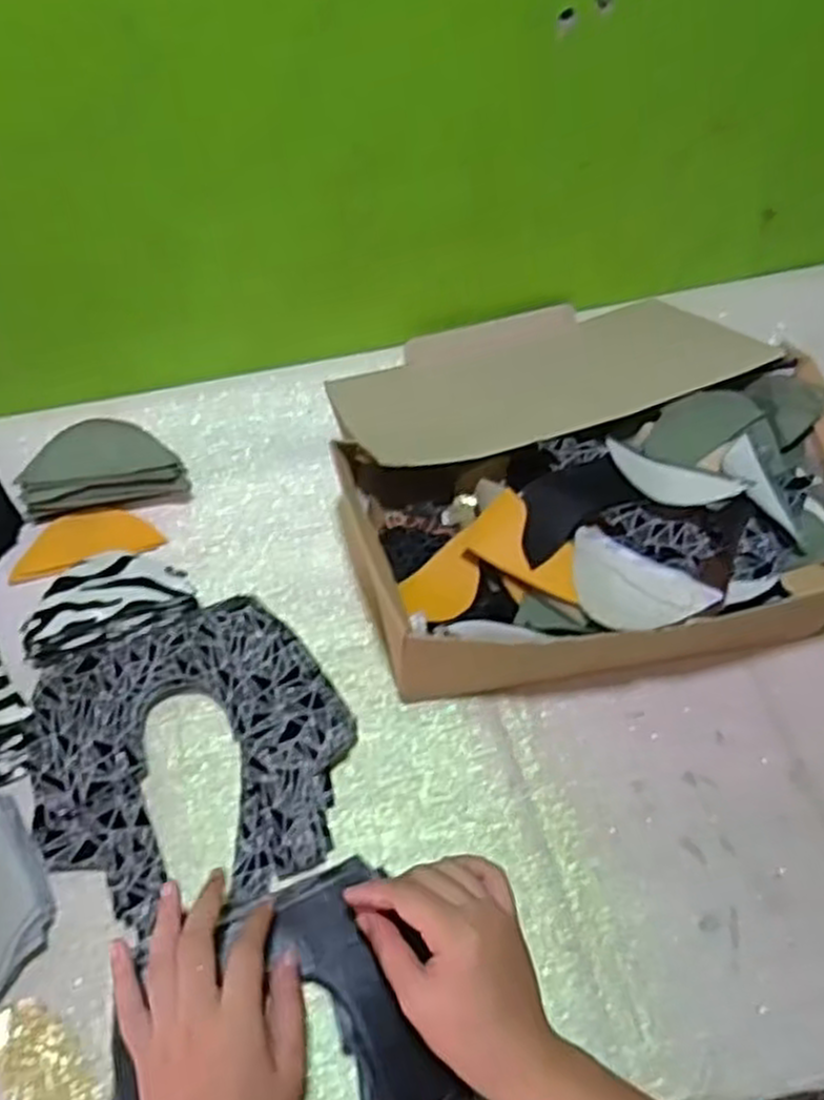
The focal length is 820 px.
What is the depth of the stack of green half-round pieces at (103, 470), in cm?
64.6
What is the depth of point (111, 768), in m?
0.53
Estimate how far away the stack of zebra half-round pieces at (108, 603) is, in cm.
59.5
